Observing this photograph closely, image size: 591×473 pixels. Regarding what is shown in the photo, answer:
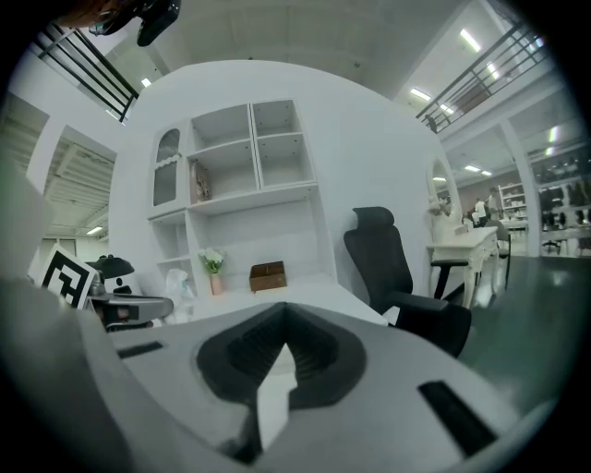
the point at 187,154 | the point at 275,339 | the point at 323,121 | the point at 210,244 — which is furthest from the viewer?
the point at 323,121

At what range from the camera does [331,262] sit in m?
0.66

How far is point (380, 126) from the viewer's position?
958mm

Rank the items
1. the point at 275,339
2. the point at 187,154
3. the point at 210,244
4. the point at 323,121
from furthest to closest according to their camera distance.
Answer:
the point at 323,121
the point at 210,244
the point at 187,154
the point at 275,339

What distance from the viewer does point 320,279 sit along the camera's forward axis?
2.424 ft

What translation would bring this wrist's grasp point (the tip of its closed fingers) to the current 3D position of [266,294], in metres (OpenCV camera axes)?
(-0.118, 0.230, 0.529)

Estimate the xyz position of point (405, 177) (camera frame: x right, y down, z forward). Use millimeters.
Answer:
(981, -499, 961)

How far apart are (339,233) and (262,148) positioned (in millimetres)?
705

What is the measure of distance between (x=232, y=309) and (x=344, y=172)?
1.05m

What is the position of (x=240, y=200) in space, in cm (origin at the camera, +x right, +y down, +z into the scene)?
(-26.3, -18.0, 67.4)

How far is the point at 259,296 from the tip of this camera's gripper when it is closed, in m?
0.59

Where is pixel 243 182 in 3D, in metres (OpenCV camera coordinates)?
(-0.317, -0.343, 0.844)

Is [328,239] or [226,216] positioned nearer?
[328,239]

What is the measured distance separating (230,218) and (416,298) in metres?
1.00

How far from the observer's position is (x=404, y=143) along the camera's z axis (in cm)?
98.2

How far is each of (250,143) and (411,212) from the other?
50.73 inches

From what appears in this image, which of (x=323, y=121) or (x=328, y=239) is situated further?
(x=323, y=121)

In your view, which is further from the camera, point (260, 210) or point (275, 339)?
point (260, 210)

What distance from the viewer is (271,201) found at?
80.9 centimetres

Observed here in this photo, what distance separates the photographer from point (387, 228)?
33.99 inches

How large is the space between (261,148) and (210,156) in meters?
0.30

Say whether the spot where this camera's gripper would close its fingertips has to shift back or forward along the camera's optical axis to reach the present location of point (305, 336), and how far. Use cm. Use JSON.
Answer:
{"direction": "back", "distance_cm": 2.7}

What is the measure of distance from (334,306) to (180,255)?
96.1 centimetres

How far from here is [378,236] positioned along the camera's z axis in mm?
826

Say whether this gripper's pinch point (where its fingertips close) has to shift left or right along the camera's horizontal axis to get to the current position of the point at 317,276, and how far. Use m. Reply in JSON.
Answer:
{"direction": "right", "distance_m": 0.152}

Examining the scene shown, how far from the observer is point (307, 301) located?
51.6cm

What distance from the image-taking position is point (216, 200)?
2.012 feet
